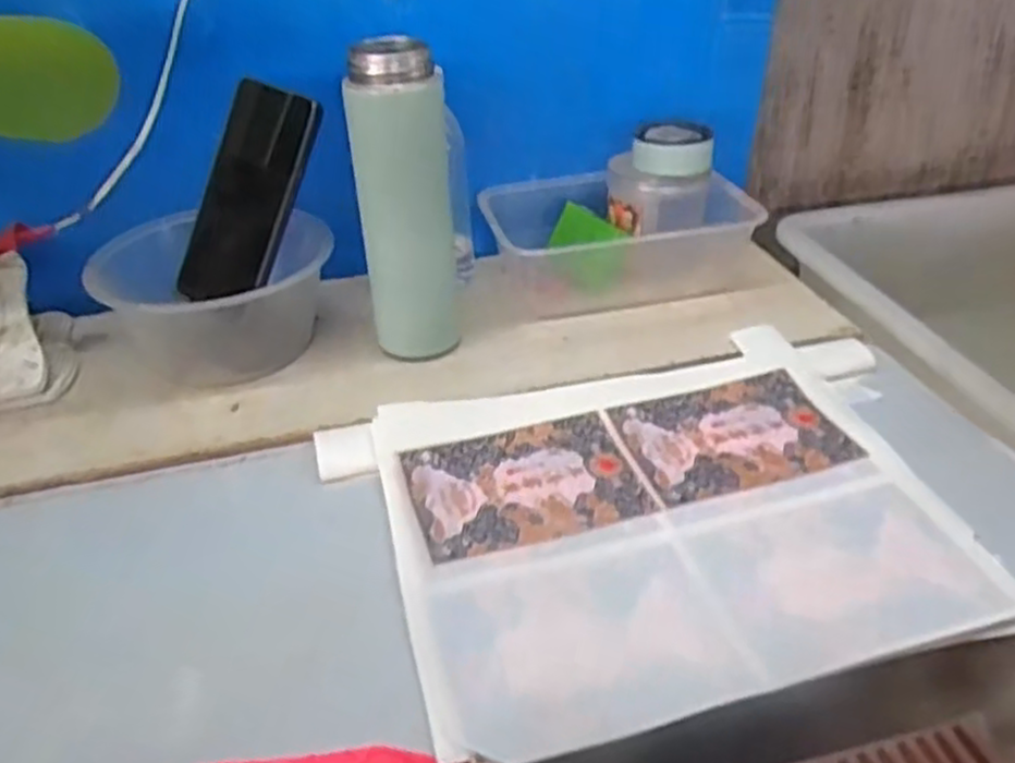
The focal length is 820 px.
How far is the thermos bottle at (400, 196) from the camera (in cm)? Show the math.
Endpoints: (388, 36), (412, 359)
True size ≈ 22.2 cm
Size in the image = sqrt((412 - 388)^2 + (359 - 36)^2) = 324 px
Depth = focal length * true size / size in the image = 820 * 22.2 / 324 = 56.2 cm
